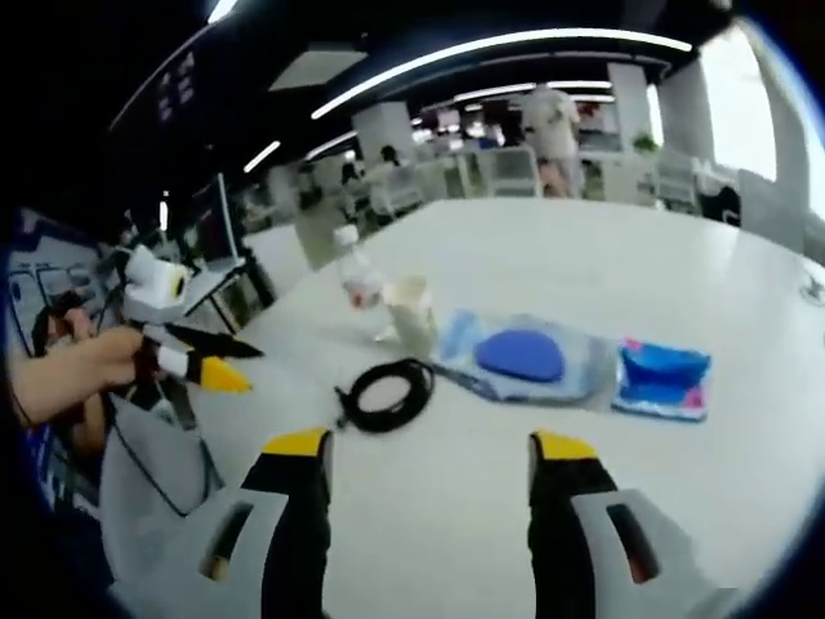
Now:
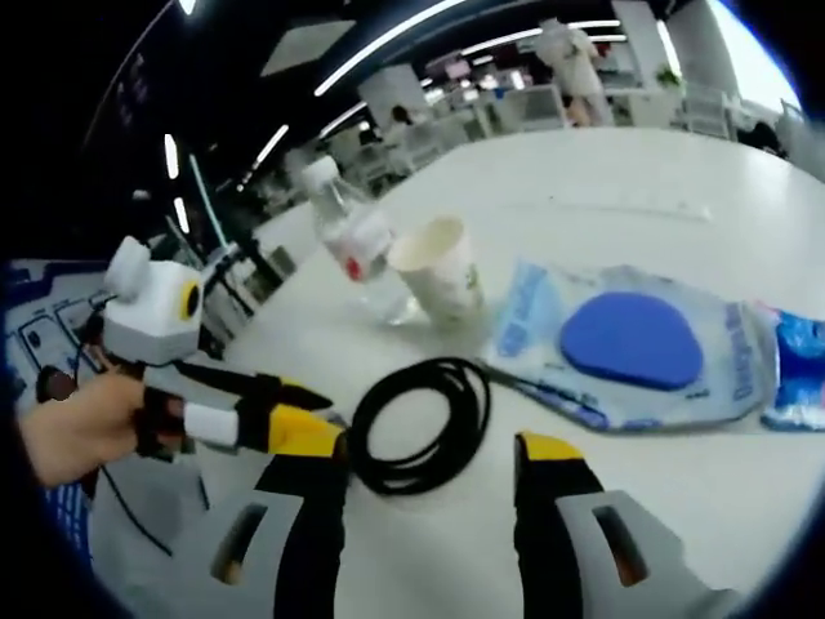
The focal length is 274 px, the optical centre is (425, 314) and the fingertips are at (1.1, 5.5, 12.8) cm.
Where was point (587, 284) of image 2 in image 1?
[499, 324]
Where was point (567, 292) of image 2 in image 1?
[487, 327]
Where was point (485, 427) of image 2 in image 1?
[429, 395]
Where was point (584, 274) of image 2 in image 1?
[501, 317]
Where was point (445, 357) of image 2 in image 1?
[408, 359]
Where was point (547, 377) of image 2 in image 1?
[466, 371]
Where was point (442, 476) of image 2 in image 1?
[403, 420]
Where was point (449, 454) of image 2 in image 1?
[408, 408]
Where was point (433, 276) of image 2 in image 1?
[406, 310]
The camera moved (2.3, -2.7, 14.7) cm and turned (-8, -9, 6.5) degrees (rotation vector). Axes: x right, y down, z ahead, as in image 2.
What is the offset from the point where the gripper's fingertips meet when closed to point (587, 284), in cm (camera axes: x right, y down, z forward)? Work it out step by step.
In image 1: (499, 324)
Lens distortion: too large to triangulate
Estimated depth: about 19.2 cm
Right of the camera: about 13.0 cm
Down from the camera: about -2.4 cm
From the fingertips = (right, down, depth) - fingertips = (13.0, -2.4, 19.2) - (1.1, 5.5, 12.8) = (11.9, -7.9, 6.4) cm
Between the fingers? no
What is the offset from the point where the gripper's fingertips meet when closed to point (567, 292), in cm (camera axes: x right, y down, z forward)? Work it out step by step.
In image 1: (487, 327)
Lens distortion: too large to triangulate
Estimated depth: about 19.6 cm
Right of the camera: about 11.3 cm
Down from the camera: about -1.8 cm
From the fingertips = (right, down, depth) - fingertips = (11.3, -1.8, 19.6) - (1.1, 5.5, 12.8) = (10.2, -7.3, 6.8) cm
Between the fingers? no
